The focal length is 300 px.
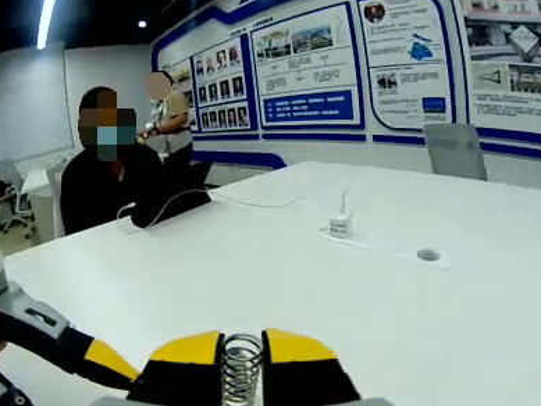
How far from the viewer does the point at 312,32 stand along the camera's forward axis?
88.29 inches

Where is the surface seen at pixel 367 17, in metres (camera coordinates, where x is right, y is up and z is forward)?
(0.792, 1.425, 1.855)

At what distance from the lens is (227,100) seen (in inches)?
130.05

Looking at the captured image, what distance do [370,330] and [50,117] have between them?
483.0cm

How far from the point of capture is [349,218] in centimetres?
52.1

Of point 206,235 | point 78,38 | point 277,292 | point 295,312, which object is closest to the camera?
point 295,312

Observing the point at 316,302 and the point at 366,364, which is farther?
the point at 316,302

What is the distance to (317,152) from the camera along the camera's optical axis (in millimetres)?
2676

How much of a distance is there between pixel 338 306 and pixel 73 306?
38.0 cm

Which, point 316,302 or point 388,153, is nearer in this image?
point 316,302

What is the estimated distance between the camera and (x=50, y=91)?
10.798ft

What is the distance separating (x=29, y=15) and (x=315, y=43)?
3702mm

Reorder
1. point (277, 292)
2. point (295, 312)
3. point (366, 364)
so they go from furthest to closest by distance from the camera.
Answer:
1. point (277, 292)
2. point (295, 312)
3. point (366, 364)

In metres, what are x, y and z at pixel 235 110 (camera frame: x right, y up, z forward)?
(-0.393, 1.073, 3.262)

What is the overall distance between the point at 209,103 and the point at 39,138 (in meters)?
2.71

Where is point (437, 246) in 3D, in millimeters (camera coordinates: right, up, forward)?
(293, -77, 449)

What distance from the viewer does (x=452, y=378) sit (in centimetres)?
20.1

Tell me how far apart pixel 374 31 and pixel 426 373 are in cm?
230.8

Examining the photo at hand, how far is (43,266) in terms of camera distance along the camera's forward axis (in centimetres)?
46.4

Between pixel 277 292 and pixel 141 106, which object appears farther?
pixel 141 106

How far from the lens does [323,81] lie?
7.753ft

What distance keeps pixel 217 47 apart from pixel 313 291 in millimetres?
3448

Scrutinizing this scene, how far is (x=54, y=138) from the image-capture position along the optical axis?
137.92 inches
